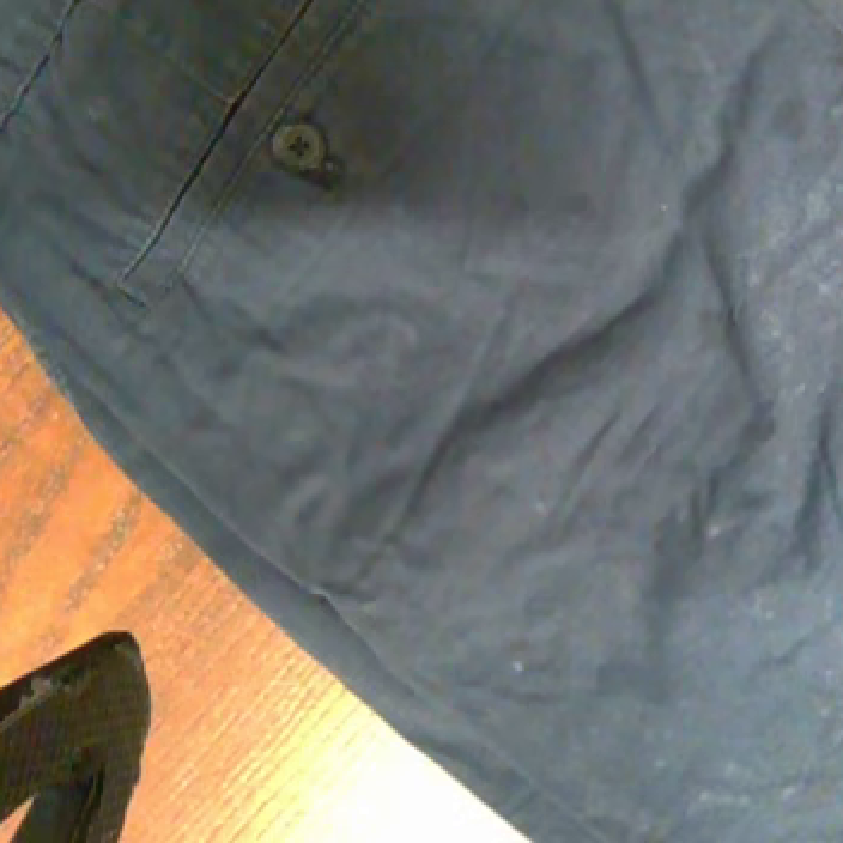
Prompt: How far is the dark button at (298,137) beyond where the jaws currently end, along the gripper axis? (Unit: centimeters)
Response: roughly 17.7 centimeters

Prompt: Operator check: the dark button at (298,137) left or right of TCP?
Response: left

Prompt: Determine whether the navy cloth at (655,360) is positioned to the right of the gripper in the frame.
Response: yes

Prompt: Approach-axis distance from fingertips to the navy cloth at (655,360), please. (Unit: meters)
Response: roughly 0.161 meters

